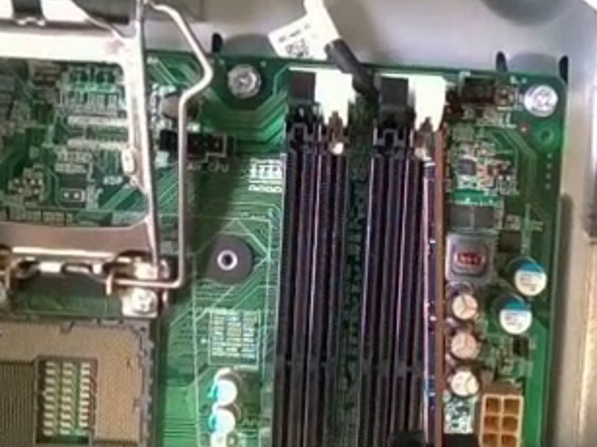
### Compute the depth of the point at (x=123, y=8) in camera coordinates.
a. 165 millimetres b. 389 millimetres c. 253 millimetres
a.

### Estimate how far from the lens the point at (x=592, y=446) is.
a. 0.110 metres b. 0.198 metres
b.

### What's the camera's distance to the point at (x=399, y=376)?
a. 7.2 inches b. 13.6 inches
a.

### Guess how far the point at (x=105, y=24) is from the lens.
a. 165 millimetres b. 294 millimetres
a.

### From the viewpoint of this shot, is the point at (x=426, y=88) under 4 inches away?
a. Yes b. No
b.

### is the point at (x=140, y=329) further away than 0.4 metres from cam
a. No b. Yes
a.

